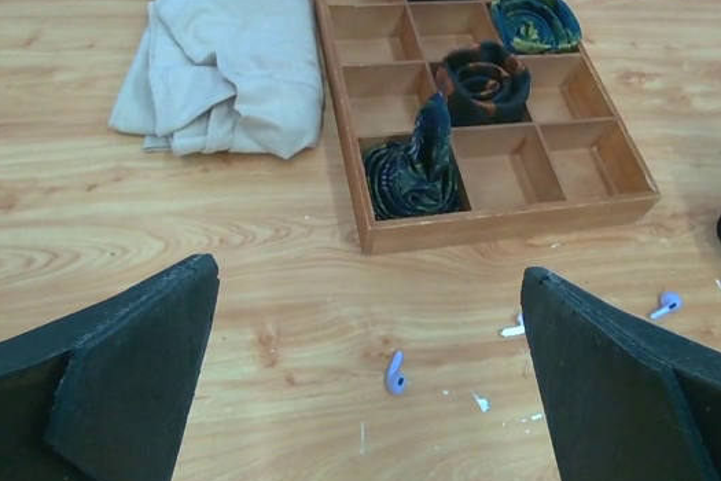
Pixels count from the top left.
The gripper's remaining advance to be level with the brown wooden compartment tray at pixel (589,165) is 294 mm.
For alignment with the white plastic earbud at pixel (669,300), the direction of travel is right.
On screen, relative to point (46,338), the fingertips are higher.
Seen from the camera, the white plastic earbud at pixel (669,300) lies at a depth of 454 mm.
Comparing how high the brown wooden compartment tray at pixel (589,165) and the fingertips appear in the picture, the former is higher.
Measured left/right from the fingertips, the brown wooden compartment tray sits 212 mm to the right.
